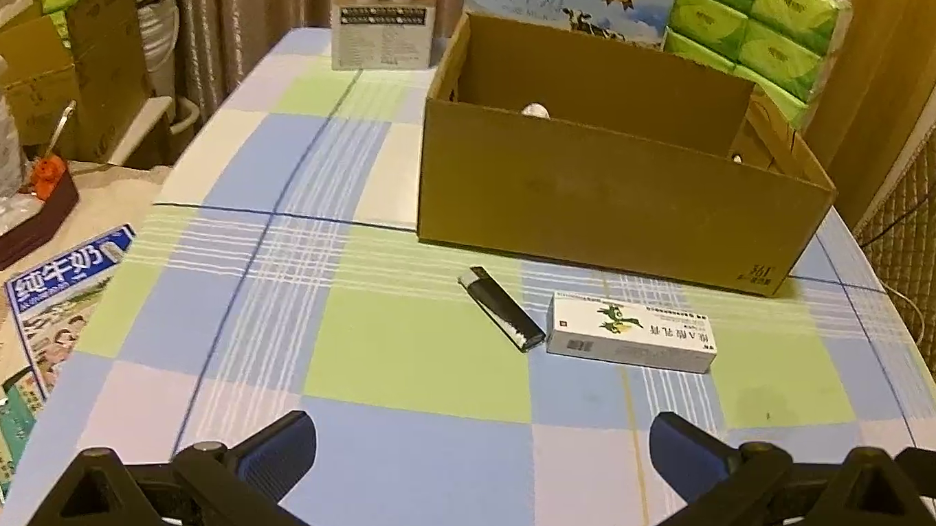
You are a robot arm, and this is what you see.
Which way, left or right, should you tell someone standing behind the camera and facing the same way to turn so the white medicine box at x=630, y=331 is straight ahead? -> right
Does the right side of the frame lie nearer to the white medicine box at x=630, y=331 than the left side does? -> yes
